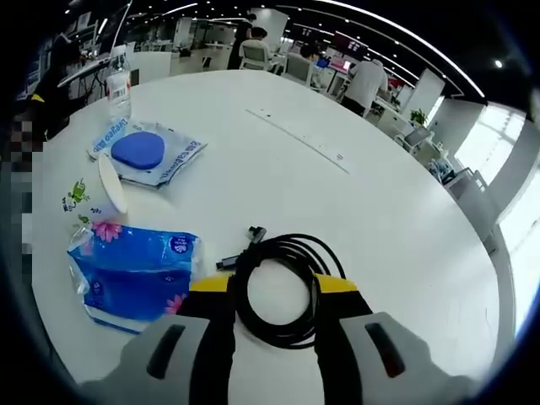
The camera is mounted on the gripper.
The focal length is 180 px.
Of the surface at (x=413, y=262) and the surface at (x=401, y=127), which lies nearer to the camera?

The surface at (x=413, y=262).

When you look at this picture and think about how far things are from the camera, which would you say is nearer, the surface at (x=373, y=145) or the surface at (x=347, y=196)?

The surface at (x=347, y=196).

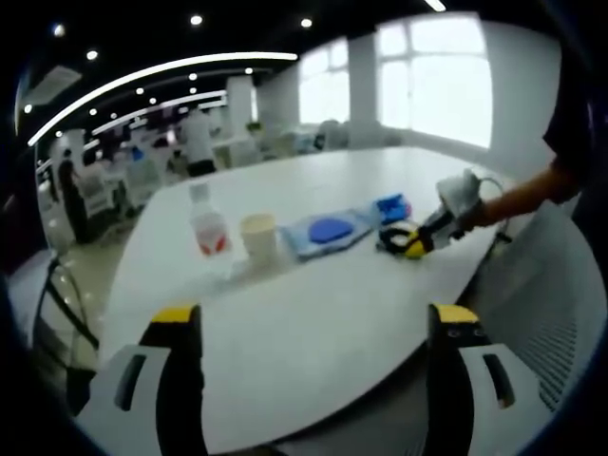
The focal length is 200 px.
Of the surface at (x=388, y=103) and the surface at (x=271, y=385), which lies nearer to the camera?

The surface at (x=271, y=385).

When you look at this picture and think about how far things are from the camera, which would you say is nearer, the surface at (x=326, y=229) or the surface at (x=396, y=104)?

The surface at (x=326, y=229).

